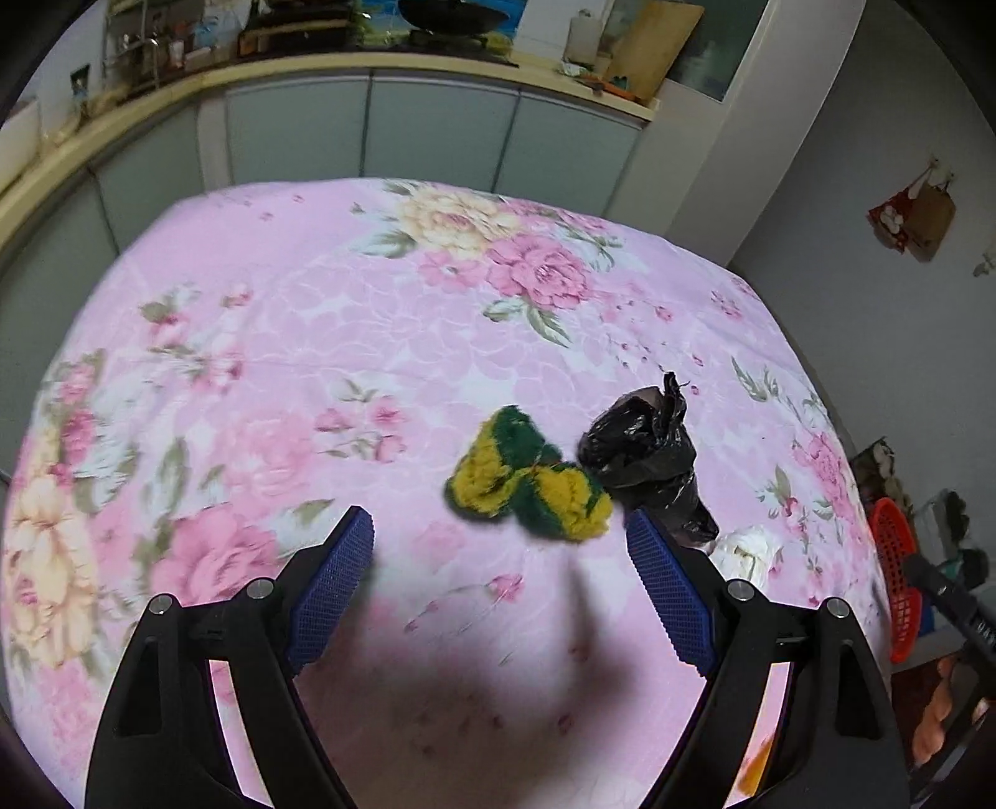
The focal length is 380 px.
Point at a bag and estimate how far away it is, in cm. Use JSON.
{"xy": [648, 455], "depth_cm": 14.9}
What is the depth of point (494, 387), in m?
0.196
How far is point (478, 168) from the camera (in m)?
0.873
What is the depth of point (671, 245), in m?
0.358
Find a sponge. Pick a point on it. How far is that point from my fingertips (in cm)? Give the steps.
Where the fingertips would meet: at (495, 513), depth ≈ 13.1 cm
Sponge: at (530, 480), depth ≈ 14.1 cm
Forward = object depth - fingertip depth = 14.1 - 13.1 = 1.0 cm
Right of the fingertips ≈ 1.3 cm
Down from the fingertips ≈ -1.0 cm
Distance = √(forward² + right² + down²) = √(1.0² + 1.3² + (-1.0)²) = 1.9 cm
